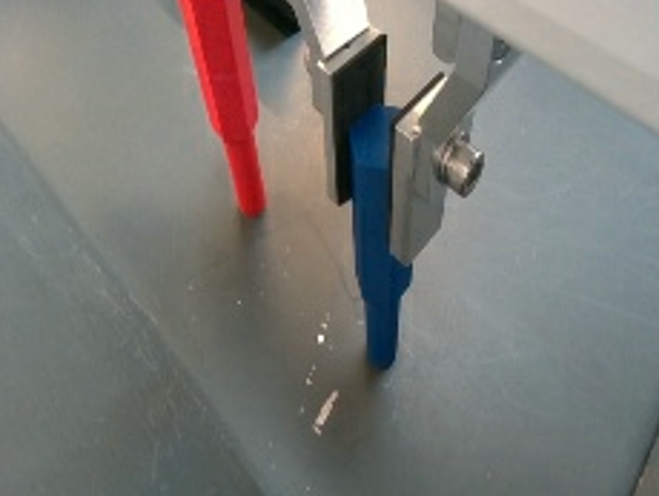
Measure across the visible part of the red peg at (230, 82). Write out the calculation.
True span ~ 2.0 cm
Opposite edges: (204, 89), (251, 77)
Apparent span = sqrt((251 - 204)**2 + (89 - 77)**2) = 49 px
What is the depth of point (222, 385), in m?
0.21
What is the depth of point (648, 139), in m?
0.27
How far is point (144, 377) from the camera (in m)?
0.19
